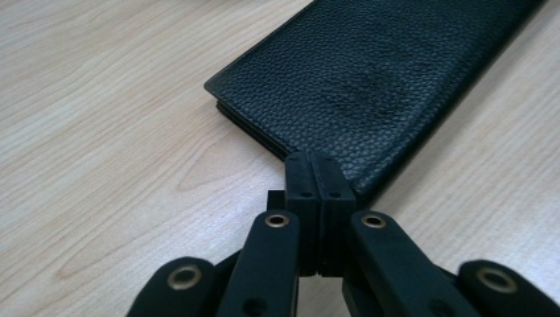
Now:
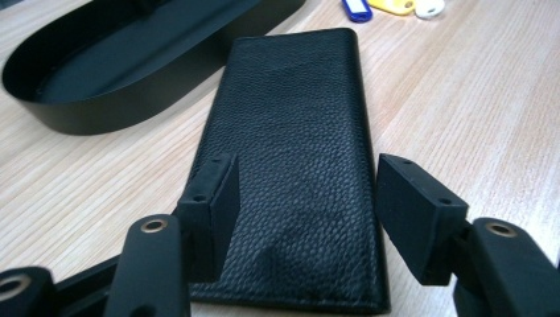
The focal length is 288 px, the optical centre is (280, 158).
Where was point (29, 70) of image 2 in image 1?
out of view
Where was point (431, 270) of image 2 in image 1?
on the gripper
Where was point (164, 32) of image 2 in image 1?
out of view
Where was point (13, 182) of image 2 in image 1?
[152, 25]
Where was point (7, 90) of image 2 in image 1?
out of view
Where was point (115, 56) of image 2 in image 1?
out of view
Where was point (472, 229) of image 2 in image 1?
on the gripper
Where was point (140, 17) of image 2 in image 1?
out of view
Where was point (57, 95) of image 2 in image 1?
out of view
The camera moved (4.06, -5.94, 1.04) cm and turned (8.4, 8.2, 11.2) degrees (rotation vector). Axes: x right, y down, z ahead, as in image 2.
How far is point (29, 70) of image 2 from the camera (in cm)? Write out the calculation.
Match in image 1: out of view, so can't triangulate
Depth by eye: about 23.9 cm
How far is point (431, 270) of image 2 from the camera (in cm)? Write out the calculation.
Match in image 1: it moves with the camera, so can't triangulate
Depth by eye: about 7.3 cm
